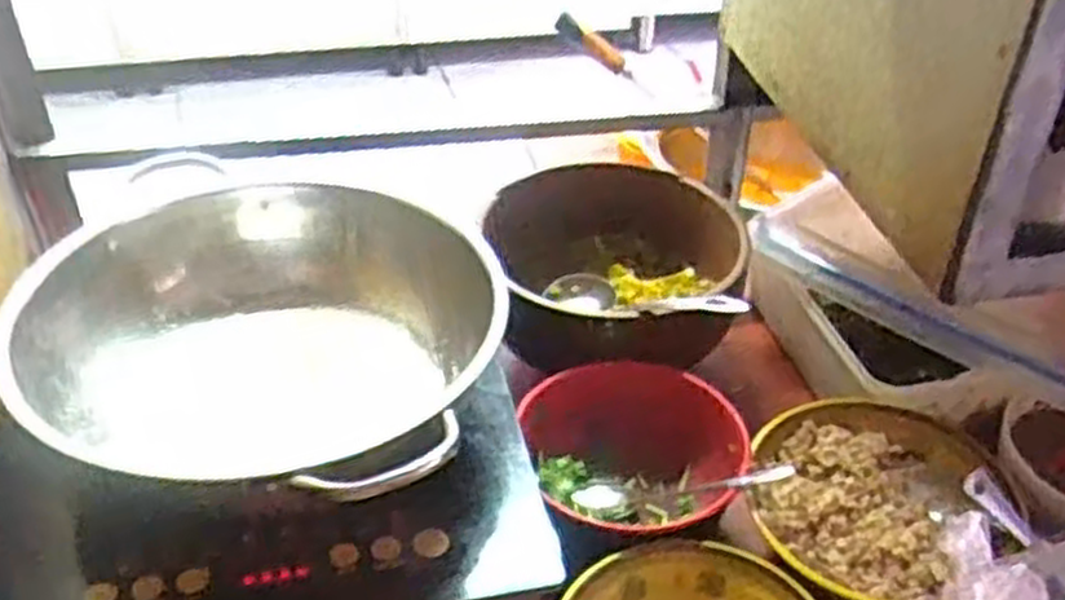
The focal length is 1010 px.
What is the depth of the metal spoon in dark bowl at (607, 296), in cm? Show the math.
Edges: (546, 287), (747, 312)
Real size ≈ 15.0 cm
Apparent size = √((747 - 546)² + (312 - 287)²) = 203 px
Depth = focal length · real size / apparent size = 1010 · 15.0 / 203 = 74.6 cm
